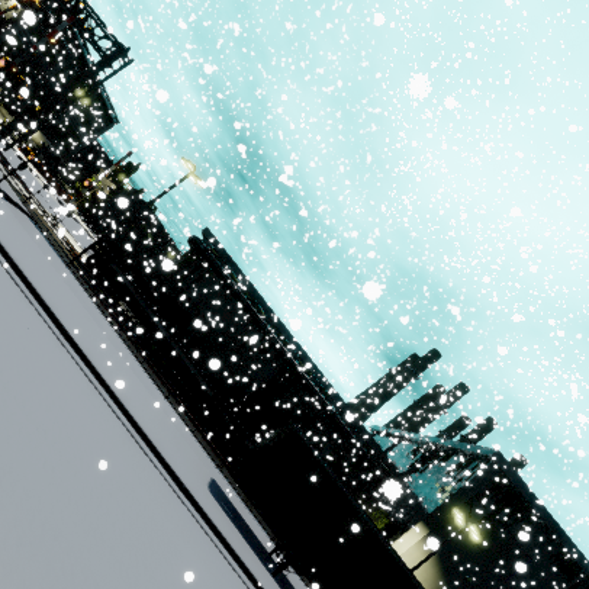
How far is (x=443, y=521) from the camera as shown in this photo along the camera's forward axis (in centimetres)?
3446

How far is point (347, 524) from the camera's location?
14.8 metres

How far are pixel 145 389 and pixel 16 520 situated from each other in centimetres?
1290

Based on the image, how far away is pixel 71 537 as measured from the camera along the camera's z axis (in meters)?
5.51

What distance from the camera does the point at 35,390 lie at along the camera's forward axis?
7919mm

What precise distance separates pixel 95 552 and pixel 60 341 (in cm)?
738

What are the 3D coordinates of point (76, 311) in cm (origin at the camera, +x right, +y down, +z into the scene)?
(-771, 62, 1551)

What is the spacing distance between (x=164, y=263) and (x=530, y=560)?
39.5m

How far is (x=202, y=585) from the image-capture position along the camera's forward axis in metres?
8.67

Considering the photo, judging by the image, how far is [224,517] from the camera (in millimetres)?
13874

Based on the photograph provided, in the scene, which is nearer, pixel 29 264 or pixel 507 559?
pixel 29 264

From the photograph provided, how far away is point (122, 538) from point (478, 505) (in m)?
34.8

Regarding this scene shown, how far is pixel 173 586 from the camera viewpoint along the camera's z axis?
24.1 ft

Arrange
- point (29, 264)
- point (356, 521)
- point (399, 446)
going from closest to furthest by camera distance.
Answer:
point (29, 264), point (356, 521), point (399, 446)

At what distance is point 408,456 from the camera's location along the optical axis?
4912 cm

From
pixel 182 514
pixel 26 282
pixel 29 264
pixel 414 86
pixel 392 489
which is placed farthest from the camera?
pixel 29 264

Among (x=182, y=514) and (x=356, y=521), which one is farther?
(x=356, y=521)

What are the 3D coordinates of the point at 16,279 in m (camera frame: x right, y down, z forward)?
(-7.63, -0.40, 11.99)

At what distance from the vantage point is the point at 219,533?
39.6 ft

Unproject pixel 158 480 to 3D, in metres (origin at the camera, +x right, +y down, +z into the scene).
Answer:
(-3.50, 4.81, 11.10)

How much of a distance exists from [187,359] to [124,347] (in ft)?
21.0

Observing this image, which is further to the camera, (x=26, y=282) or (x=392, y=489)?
(x=26, y=282)

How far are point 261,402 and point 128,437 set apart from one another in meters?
16.0
